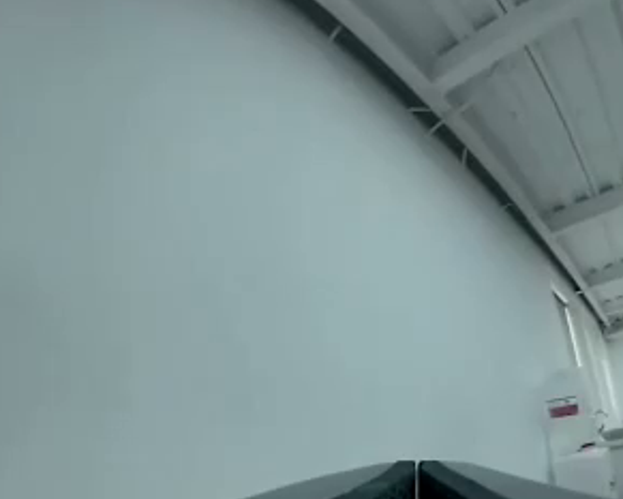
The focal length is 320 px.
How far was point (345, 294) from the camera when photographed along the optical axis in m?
0.823

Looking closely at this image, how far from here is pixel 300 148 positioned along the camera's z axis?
969 mm

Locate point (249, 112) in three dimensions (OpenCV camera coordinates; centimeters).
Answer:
(-17.8, -37.2, 90.2)

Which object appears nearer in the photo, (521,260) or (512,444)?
(512,444)

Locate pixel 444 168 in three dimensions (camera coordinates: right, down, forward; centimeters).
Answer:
(69.4, -46.5, 165.8)

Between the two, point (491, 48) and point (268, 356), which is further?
point (491, 48)

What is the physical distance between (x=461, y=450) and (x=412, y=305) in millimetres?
498

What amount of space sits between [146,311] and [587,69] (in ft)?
7.313

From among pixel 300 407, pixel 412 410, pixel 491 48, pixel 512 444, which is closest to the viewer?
pixel 300 407

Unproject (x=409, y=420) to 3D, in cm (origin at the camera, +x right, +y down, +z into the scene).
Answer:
(24.0, 44.8, 74.0)

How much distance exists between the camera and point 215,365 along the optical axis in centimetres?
55.9

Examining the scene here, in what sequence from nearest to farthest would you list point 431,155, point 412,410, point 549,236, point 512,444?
point 412,410, point 512,444, point 431,155, point 549,236

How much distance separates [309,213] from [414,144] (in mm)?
911

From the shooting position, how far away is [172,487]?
1.376 ft

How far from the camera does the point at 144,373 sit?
490 millimetres

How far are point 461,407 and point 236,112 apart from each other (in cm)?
110.9

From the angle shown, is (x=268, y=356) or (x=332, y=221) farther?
(x=332, y=221)

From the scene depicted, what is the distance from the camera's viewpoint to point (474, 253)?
1.456m

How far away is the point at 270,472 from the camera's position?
50.7 cm

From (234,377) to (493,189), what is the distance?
2.250m

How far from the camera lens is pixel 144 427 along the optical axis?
1.469 feet

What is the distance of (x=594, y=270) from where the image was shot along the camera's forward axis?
2929mm

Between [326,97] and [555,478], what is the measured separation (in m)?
1.929
